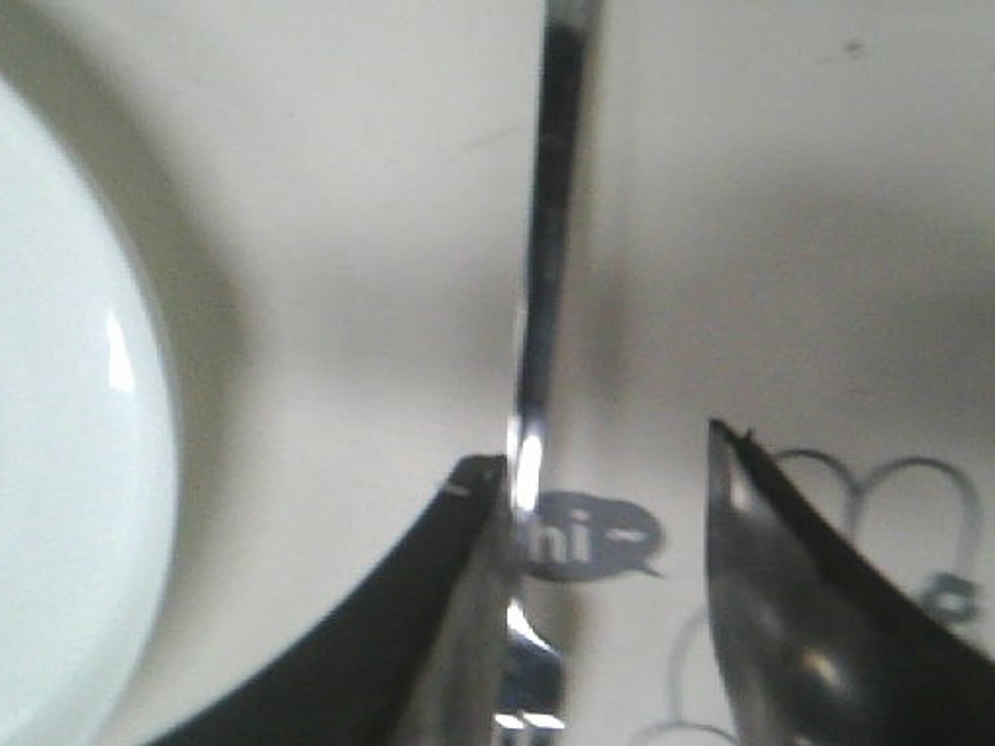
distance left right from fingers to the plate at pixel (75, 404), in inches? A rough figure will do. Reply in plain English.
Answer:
Lining my fingers up with the plate at pixel (75, 404) takes a sideways move of 4 inches to the left.
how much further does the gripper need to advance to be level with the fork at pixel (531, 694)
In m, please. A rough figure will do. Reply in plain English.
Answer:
The fingertips would draw level with the fork at pixel (531, 694) after a forward move of 0.05 meters.
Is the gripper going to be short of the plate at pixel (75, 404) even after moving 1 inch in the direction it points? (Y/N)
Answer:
Y.
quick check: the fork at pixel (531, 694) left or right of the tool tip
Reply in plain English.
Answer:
In the photo, the fork at pixel (531, 694) is found to the left of the gripper.
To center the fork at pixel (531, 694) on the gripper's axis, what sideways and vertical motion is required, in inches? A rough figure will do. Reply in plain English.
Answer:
The in-plane displacement from the gripper axis to the fork at pixel (531, 694) amounts to 1 inch to the left and 3 inches down.
